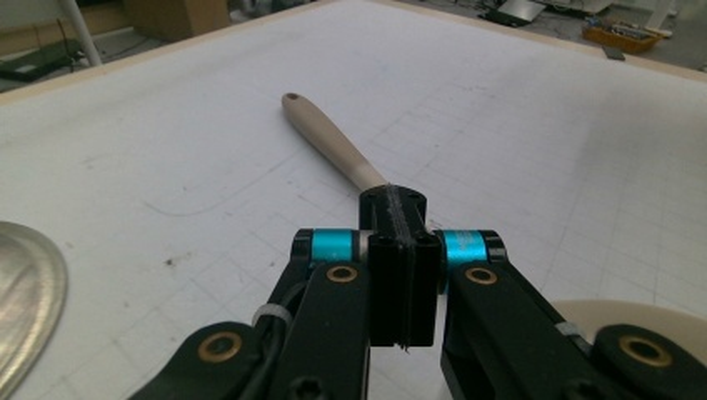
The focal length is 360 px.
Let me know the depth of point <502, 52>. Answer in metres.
0.431 m
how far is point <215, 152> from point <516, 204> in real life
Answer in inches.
8.2 in
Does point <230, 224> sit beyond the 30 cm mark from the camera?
no
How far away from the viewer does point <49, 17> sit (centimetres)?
146.8 cm
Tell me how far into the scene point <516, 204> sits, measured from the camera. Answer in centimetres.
23.1 cm
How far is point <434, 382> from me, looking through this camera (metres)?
0.148 m
